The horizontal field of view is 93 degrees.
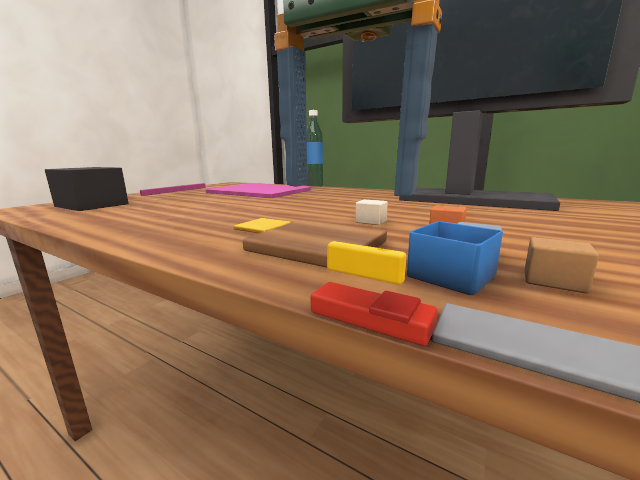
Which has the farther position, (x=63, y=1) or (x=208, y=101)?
(x=208, y=101)

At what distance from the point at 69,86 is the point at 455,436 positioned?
3020 millimetres

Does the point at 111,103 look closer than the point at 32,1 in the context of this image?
No

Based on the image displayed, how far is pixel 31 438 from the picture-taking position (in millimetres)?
973

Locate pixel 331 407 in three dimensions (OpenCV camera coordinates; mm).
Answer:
(41, 595, 1072)

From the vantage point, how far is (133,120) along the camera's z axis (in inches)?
99.05

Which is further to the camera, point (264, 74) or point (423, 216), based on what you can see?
point (264, 74)

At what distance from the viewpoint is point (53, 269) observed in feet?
7.187

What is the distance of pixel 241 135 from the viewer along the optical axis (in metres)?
2.760

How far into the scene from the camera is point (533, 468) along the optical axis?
856 millimetres

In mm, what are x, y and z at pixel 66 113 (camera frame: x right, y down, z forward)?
(-1794, -895, 2137)

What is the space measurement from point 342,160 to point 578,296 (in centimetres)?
226.1

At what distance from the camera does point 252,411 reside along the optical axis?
3.481 ft

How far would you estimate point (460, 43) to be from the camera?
2.381ft

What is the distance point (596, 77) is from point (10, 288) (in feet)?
9.849

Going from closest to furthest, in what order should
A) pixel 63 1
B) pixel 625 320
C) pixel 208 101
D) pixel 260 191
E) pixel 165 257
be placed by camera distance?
pixel 625 320
pixel 165 257
pixel 260 191
pixel 63 1
pixel 208 101

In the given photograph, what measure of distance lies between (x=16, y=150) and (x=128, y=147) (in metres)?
0.698

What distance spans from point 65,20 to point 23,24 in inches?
10.03

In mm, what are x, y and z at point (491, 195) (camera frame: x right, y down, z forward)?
(429, -111, 755)

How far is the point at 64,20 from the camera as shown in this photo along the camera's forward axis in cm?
206.2

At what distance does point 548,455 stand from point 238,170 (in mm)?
2791

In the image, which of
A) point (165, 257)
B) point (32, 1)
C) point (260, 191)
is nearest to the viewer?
point (165, 257)

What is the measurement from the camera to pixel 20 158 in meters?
1.967
